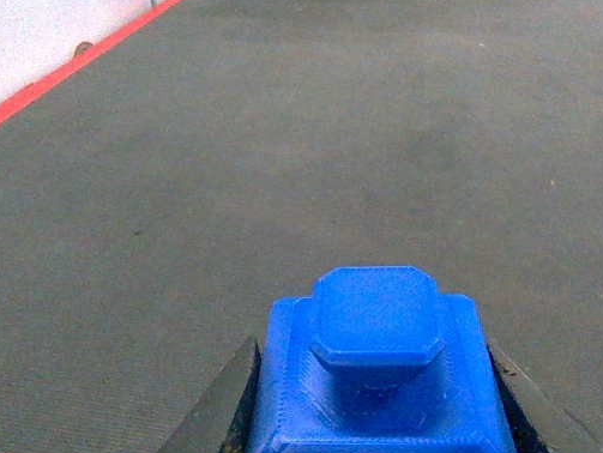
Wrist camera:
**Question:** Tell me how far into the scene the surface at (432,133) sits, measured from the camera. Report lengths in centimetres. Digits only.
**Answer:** 54.8

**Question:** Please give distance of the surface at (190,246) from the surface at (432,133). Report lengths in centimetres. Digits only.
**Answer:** 30.4

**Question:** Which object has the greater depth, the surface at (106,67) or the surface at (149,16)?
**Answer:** surface at (149,16)

